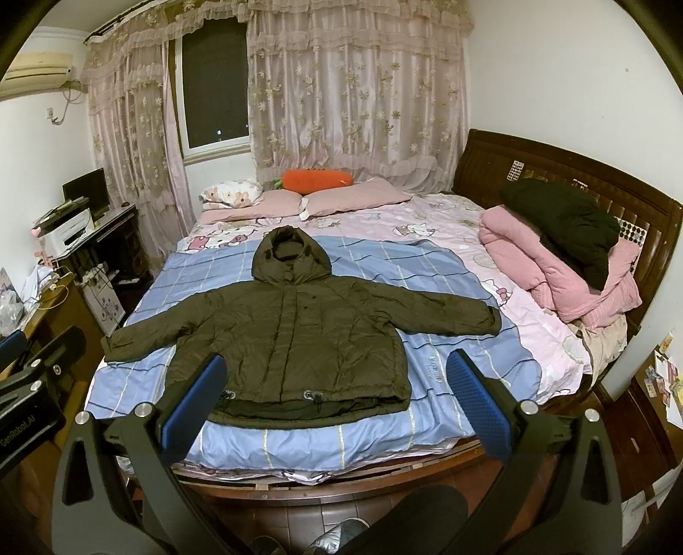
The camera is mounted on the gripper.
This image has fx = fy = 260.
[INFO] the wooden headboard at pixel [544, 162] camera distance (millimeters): 1027
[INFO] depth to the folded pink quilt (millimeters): 653
